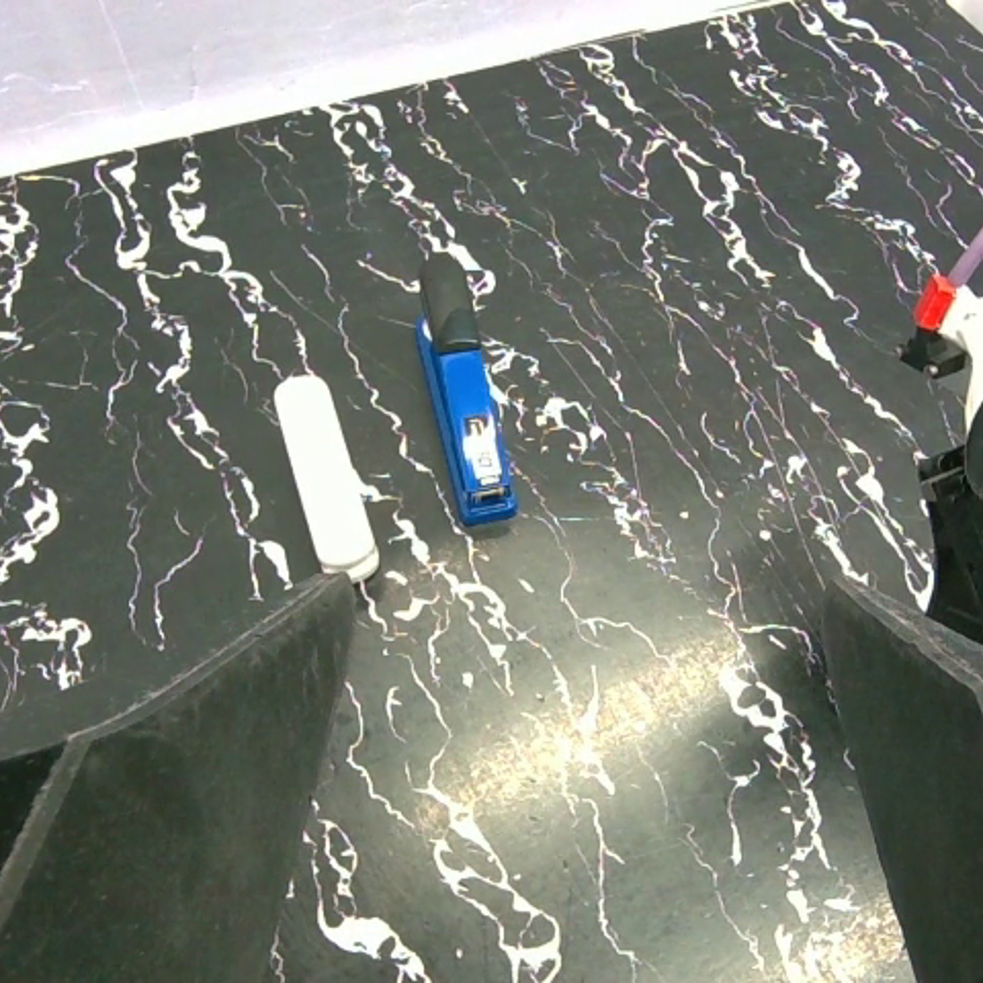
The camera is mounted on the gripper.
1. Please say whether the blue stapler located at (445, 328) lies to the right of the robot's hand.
no
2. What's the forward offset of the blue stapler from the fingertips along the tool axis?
I'd say 27.9 cm.
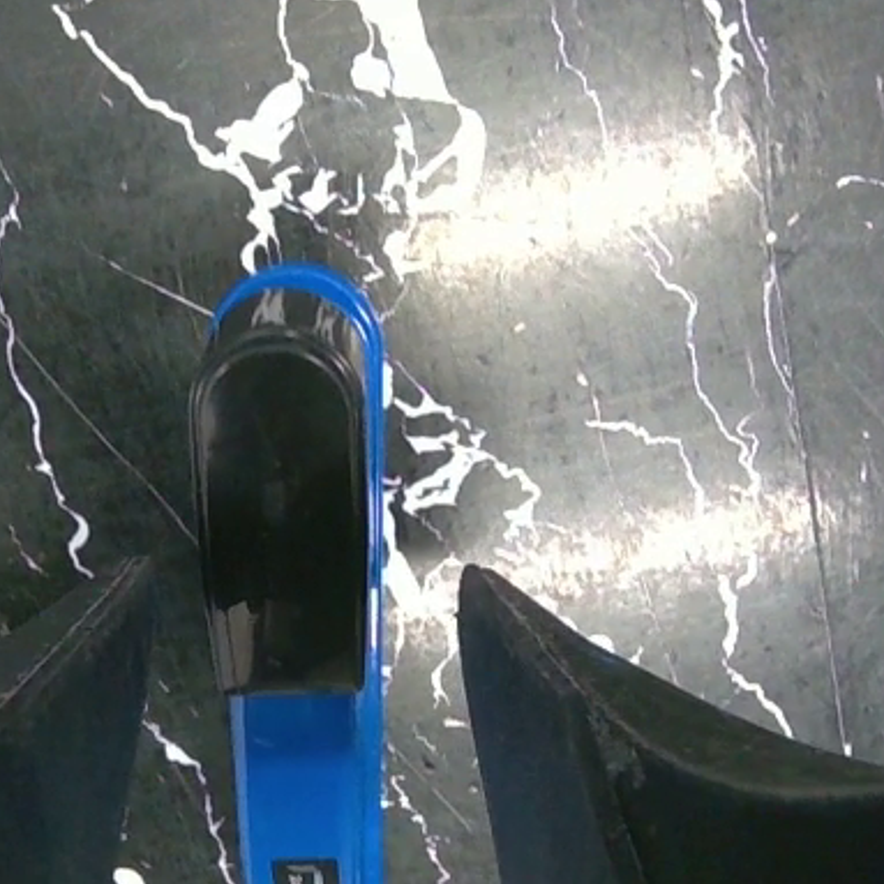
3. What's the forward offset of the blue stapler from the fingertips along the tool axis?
I'd say 1.3 cm.
